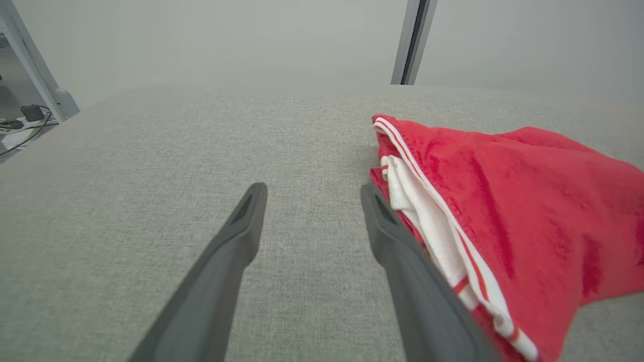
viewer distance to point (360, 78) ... 69 centimetres
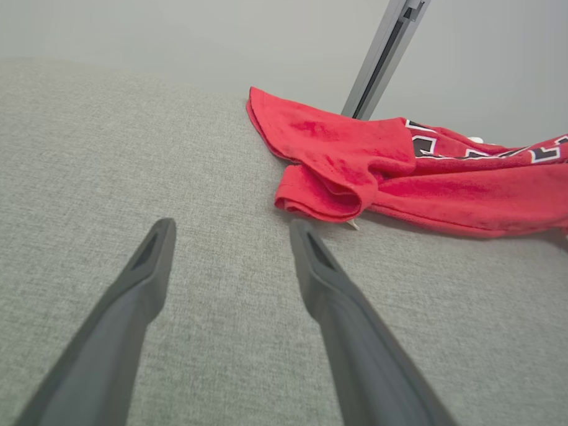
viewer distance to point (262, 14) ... 57 centimetres
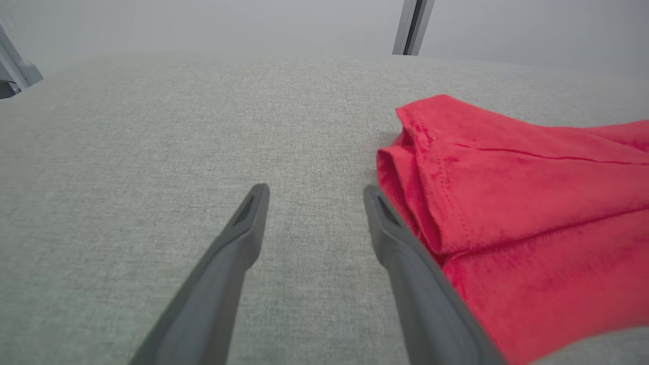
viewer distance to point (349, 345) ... 10 centimetres
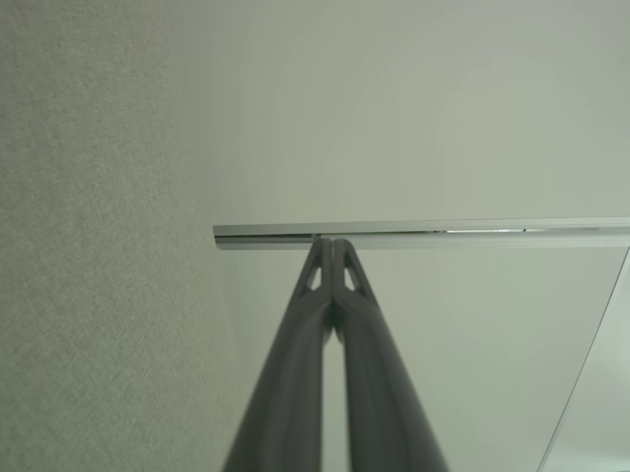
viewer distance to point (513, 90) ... 52 centimetres
